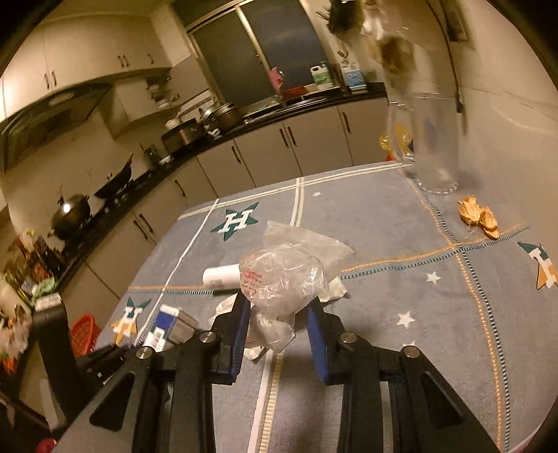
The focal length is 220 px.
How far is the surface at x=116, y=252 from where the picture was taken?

Maybe 83.2 centimeters.

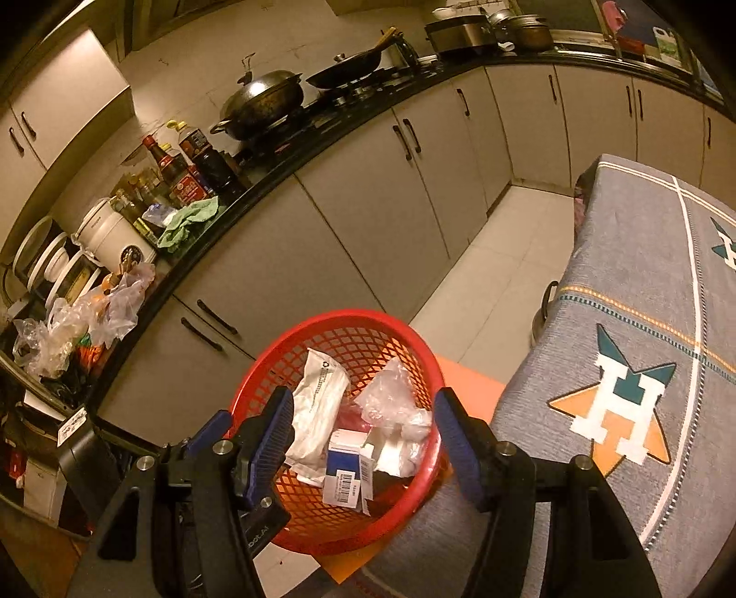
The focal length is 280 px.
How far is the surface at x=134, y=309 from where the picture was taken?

Maybe 44.0 centimeters.

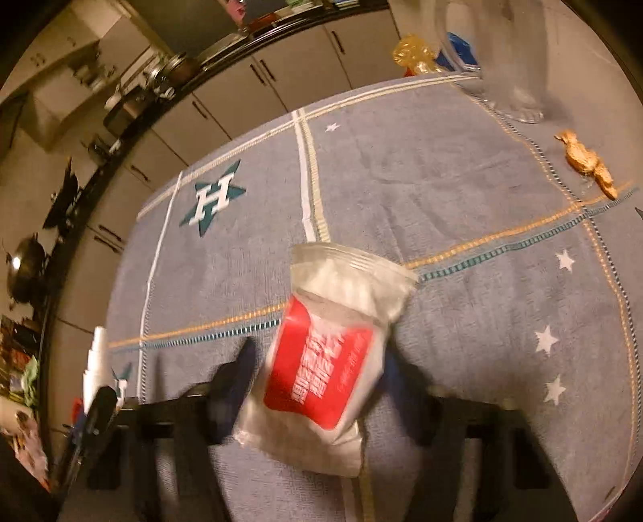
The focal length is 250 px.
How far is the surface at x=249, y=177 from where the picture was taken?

Maybe 24.6 centimeters.

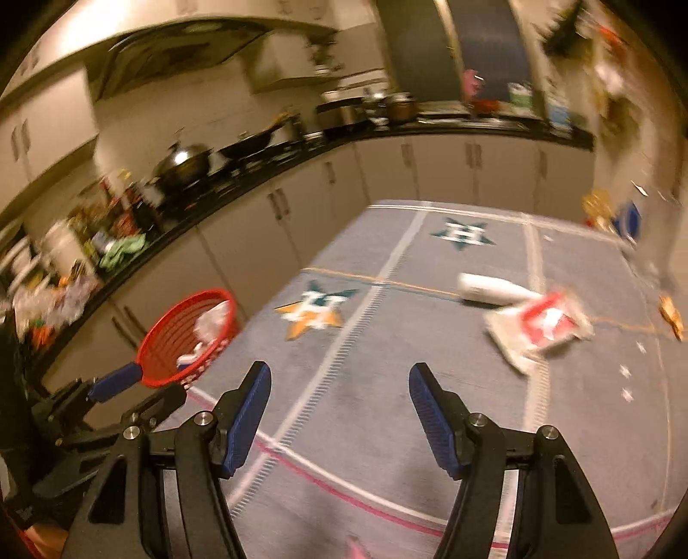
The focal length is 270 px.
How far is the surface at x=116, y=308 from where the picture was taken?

Maybe 59.4 centimeters.

